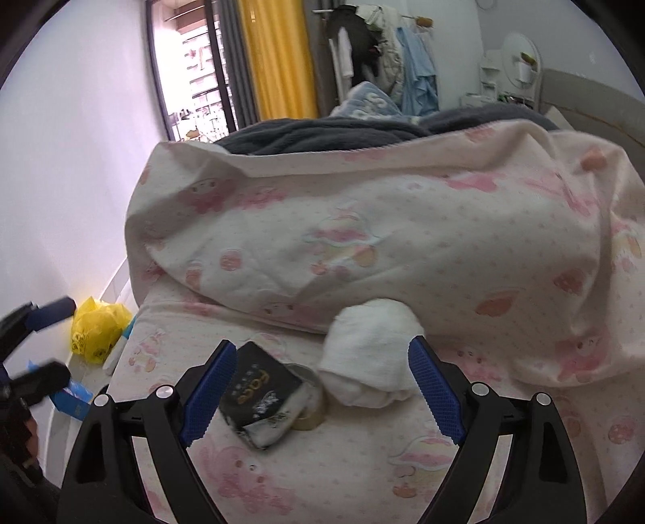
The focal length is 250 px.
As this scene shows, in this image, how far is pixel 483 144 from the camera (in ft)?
0.475

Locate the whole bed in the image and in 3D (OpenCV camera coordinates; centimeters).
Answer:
[322,476], at (0.0, 12.9, 11.7)

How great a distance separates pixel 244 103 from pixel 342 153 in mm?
1755

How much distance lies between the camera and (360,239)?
6.41 inches

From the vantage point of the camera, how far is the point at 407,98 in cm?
143.8

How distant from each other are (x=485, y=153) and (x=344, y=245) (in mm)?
137

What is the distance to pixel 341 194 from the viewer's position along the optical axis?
0.610ft

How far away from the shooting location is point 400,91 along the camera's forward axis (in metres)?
1.452

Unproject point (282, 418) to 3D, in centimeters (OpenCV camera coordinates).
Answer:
(-2.3, 8.7, 12.6)

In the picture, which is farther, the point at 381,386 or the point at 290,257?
the point at 290,257

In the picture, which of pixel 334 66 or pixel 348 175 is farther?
pixel 334 66

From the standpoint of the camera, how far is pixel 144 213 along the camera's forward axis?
10.09 inches

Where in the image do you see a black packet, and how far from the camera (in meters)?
(262,397), 0.139 meters

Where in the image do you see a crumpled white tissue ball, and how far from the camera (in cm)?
[368,354], 12.8 cm

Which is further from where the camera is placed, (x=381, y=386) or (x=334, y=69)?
(x=334, y=69)

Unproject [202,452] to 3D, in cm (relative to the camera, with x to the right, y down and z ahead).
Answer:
(-8.6, 13.1, 12.8)

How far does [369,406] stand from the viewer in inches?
5.28

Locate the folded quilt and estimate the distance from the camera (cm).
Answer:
(383, 225), 15.7 cm

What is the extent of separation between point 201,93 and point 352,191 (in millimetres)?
3142

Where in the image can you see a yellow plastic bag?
[97, 328]

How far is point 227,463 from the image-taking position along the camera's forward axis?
0.405ft

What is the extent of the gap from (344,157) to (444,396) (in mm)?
171
